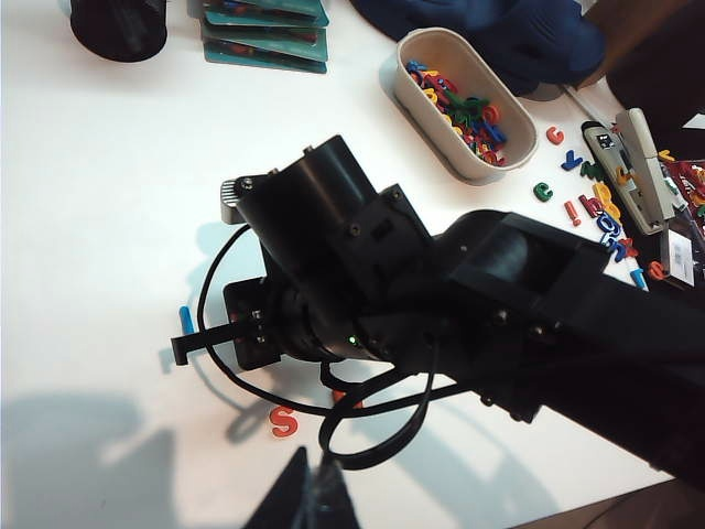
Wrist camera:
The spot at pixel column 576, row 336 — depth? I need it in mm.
About 170 mm
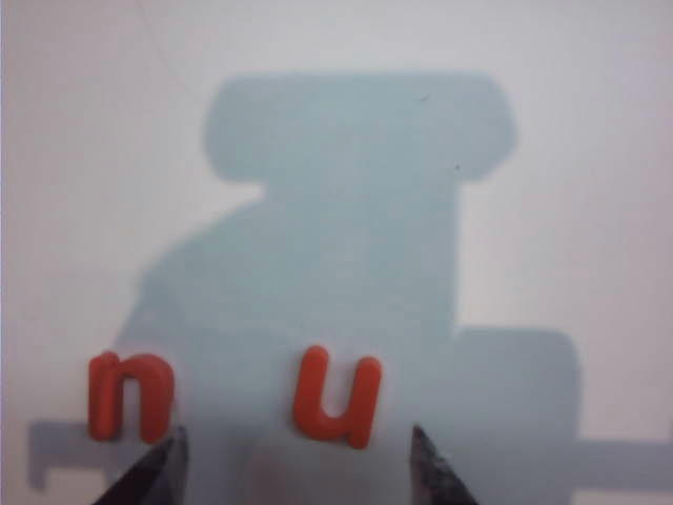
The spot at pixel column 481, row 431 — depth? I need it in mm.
About 132 mm
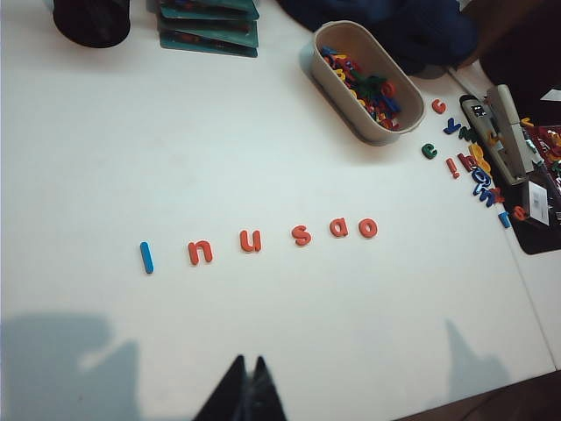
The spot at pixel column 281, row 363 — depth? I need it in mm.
About 407 mm
